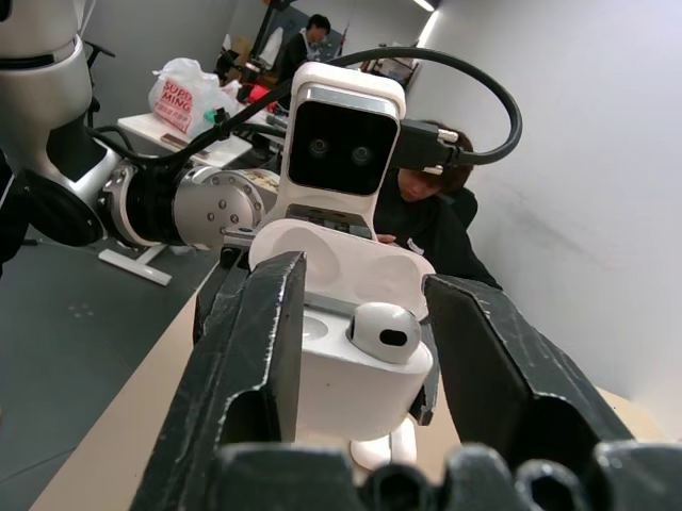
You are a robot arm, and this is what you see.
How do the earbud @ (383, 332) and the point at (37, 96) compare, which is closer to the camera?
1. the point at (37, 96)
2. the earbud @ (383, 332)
2
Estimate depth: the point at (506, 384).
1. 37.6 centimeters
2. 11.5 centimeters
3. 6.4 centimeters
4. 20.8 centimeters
3
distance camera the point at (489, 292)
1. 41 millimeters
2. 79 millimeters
2
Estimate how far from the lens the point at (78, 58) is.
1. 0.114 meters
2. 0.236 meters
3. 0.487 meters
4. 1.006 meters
2
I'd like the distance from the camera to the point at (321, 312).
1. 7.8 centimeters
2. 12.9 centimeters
2
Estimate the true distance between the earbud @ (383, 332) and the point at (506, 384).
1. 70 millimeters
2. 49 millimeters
2
